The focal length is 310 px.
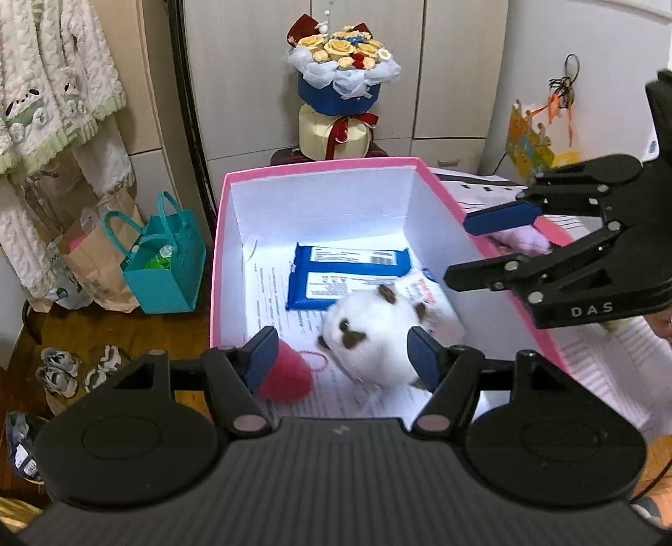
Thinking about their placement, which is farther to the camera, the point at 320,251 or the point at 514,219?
the point at 320,251

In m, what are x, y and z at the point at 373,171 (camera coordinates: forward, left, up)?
(0.318, -0.035, 0.093)

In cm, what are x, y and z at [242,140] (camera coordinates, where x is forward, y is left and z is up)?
(88.5, 29.9, 36.6)

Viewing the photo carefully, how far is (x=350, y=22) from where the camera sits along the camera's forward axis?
71.0 cm

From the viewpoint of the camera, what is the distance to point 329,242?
37.3cm

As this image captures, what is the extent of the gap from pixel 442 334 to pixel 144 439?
0.255 m

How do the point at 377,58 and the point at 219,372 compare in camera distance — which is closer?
the point at 219,372

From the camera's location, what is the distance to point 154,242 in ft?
2.816

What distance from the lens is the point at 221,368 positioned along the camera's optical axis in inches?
3.49

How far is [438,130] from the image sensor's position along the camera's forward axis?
103.2cm

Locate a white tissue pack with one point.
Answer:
(436, 300)

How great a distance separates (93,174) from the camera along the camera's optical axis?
2.541ft

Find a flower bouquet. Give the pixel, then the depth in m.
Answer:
(341,83), 0.588 m

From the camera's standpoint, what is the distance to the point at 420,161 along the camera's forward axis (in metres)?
0.315

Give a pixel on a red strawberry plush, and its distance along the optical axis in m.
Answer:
[285, 375], 0.217 m

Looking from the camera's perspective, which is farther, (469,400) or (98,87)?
(98,87)

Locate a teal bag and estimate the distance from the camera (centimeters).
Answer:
[162,269], 73.1 centimeters

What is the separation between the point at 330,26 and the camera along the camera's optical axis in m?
0.703

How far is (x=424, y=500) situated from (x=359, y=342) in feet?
0.610

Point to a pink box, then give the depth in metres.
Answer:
(318, 169), 0.306 metres

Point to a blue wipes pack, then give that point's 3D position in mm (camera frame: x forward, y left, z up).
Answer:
[336, 275], at (314, 4, -16)

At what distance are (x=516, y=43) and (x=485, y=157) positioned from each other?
19.95 inches

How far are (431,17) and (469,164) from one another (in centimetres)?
62.2
